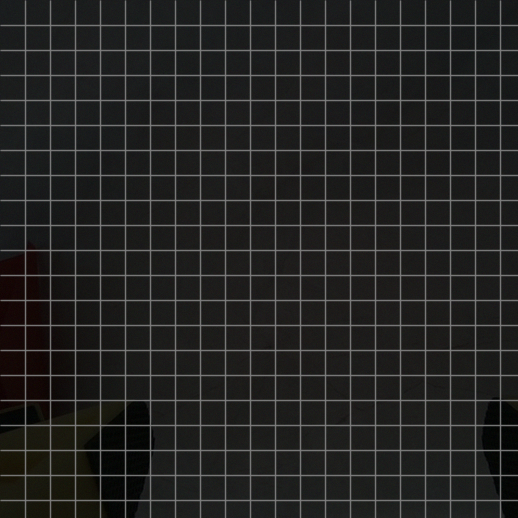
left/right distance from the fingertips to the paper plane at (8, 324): 22.1 centimeters to the left
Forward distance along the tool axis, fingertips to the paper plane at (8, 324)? 18.3 centimeters
